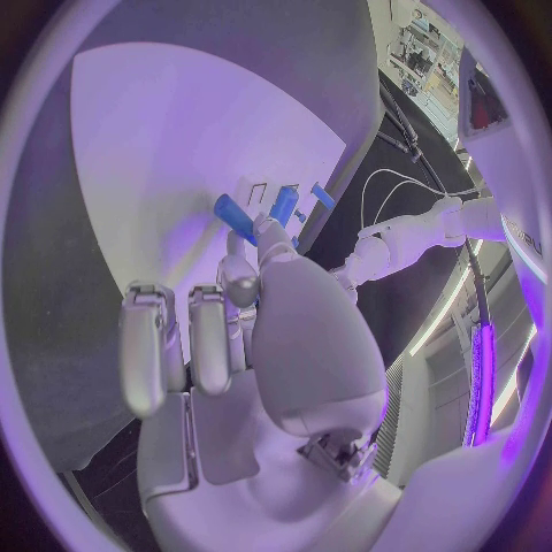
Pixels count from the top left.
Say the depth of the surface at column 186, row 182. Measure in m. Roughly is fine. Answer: It's about 0.08 m away.
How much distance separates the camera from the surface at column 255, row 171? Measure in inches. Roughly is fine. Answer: Depth: 5 in.
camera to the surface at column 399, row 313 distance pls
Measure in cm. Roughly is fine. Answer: About 87 cm.
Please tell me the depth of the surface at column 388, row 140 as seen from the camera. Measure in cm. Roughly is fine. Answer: Somewhere near 45 cm.
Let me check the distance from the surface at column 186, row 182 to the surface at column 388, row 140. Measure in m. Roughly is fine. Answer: Roughly 0.78 m.
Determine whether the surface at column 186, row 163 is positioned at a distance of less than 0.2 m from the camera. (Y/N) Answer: Y
